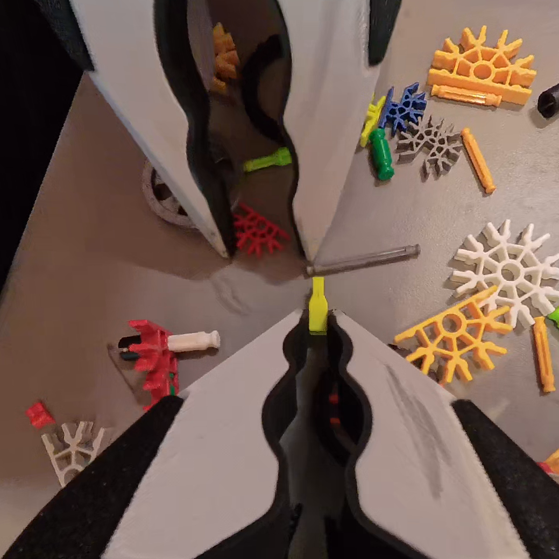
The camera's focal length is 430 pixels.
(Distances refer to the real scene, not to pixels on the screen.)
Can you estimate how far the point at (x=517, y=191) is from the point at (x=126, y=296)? approximately 14.9 centimetres
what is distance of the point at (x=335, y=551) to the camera approximately 12.7 centimetres
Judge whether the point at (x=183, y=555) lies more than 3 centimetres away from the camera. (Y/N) Y
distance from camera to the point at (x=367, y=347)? approximately 11.1 centimetres
